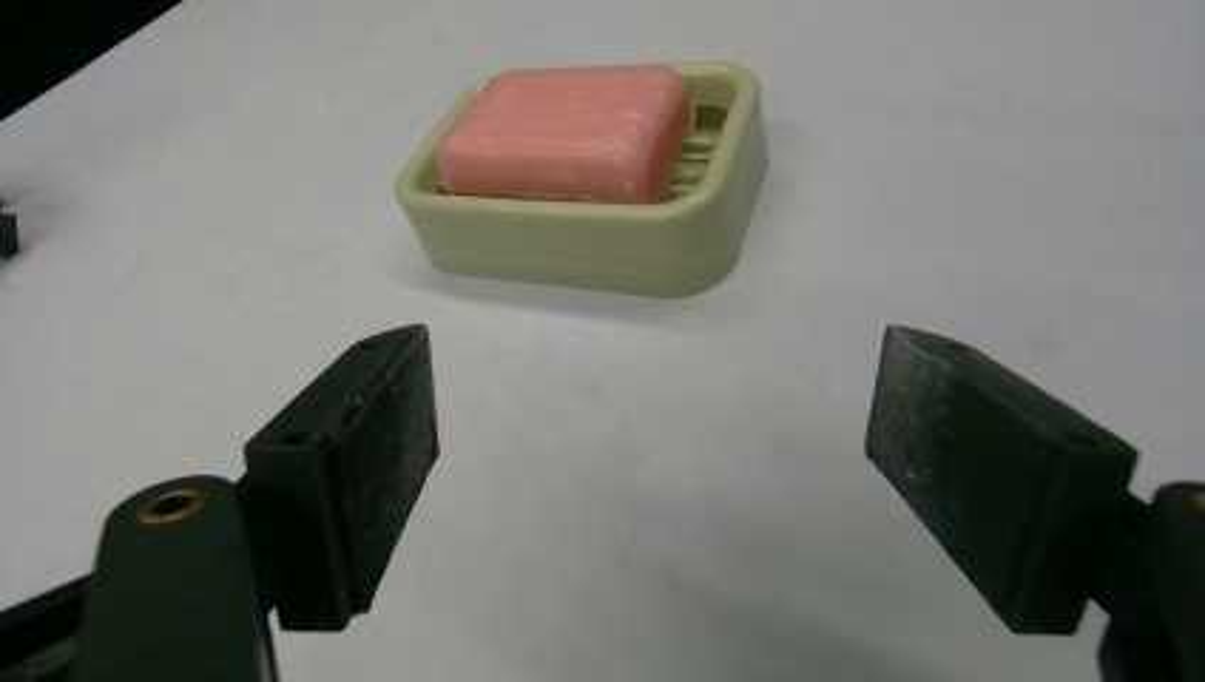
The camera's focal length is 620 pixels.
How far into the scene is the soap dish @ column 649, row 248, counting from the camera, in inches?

~7.4 inches

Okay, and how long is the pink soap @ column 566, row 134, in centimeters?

~7.9 centimeters

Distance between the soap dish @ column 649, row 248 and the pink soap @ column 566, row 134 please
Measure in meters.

~0.046 meters

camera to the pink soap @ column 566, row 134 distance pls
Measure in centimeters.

~19.5 centimeters

